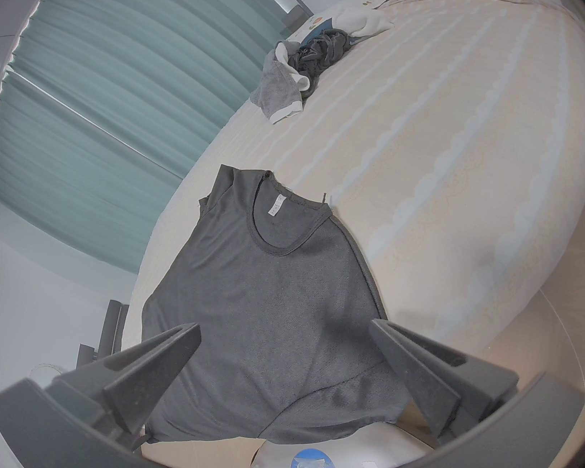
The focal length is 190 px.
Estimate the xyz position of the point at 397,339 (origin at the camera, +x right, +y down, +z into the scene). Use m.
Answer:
(0.046, 0.045, 0.069)

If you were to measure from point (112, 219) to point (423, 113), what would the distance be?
2.450 metres

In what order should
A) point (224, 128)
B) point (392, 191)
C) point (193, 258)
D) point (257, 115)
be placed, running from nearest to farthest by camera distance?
point (392, 191) < point (193, 258) < point (257, 115) < point (224, 128)

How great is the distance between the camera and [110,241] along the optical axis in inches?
63.22

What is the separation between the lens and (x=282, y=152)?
328mm

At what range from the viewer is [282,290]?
0.608ft

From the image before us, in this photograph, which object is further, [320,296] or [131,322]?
[131,322]

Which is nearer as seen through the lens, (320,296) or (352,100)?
(320,296)

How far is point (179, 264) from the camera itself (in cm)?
42.2

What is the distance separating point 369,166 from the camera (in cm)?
18.5

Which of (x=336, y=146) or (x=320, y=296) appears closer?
(x=320, y=296)

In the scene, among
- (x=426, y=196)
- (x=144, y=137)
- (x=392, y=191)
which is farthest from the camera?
(x=144, y=137)

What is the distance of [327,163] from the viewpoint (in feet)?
0.761

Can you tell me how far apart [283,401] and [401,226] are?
0.570 ft

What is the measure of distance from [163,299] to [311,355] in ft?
1.523

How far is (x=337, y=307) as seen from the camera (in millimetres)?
140

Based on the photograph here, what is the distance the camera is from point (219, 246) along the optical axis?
1.047ft

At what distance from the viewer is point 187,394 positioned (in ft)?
0.658

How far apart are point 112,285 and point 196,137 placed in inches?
82.08

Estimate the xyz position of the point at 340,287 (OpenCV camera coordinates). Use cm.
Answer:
(3.9, 4.3, 14.6)

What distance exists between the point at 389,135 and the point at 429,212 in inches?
4.29

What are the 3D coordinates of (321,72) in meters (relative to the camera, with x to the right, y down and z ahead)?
(0.087, -0.444, 0.412)

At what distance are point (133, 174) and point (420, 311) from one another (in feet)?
6.718
